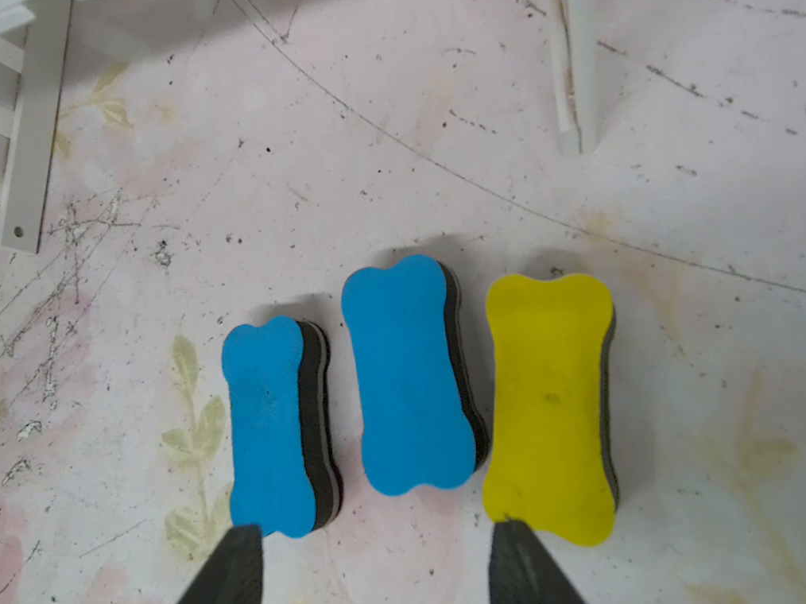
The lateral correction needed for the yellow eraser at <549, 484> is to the right.
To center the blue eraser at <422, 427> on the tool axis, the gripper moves 1.6 cm right and 3.7 cm down.
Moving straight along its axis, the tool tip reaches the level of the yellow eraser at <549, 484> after 4.6 cm.
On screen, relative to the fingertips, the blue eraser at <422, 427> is higher.
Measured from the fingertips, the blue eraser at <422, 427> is 7.8 cm away.
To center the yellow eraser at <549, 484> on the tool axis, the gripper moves 5.0 cm right and 3.6 cm down.
